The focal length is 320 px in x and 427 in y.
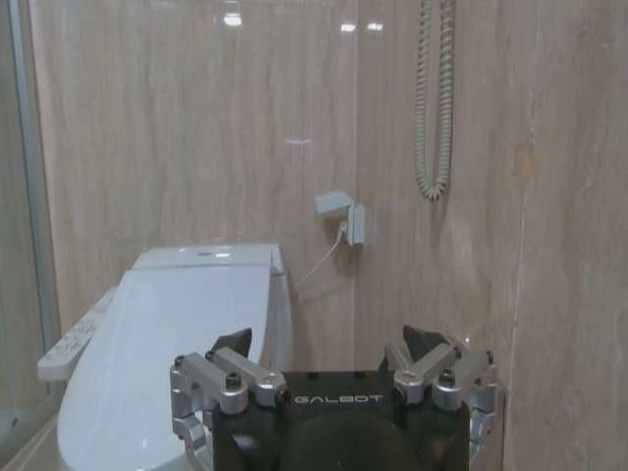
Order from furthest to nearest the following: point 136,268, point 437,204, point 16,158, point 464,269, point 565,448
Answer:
point 16,158, point 136,268, point 437,204, point 464,269, point 565,448

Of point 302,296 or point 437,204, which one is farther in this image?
point 302,296

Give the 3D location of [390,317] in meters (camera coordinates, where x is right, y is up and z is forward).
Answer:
(0.178, -0.146, 0.788)

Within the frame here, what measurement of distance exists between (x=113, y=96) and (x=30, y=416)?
0.82 meters

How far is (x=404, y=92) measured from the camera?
0.71m

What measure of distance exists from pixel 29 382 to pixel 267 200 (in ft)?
2.88

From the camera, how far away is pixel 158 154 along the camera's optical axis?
105.2cm

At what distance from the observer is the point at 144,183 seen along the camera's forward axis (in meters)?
1.05

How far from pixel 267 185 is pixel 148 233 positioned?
1.360 feet

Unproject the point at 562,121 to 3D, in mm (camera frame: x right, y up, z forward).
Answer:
(236, 85, 305)

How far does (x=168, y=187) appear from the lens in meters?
1.06

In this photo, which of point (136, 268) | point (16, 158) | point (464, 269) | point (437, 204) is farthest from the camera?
point (16, 158)

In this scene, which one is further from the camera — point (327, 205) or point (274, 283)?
point (327, 205)

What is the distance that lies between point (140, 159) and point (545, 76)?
1094mm

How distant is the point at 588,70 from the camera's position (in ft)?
0.92

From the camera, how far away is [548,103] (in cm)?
32.3

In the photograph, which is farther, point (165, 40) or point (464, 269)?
point (165, 40)

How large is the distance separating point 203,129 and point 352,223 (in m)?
0.56

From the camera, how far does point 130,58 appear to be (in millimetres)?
1020

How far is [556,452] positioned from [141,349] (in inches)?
27.10

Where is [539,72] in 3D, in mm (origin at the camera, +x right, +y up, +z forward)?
(234, 133, 334)

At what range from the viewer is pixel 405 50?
706 mm

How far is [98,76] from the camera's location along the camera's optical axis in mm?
1008
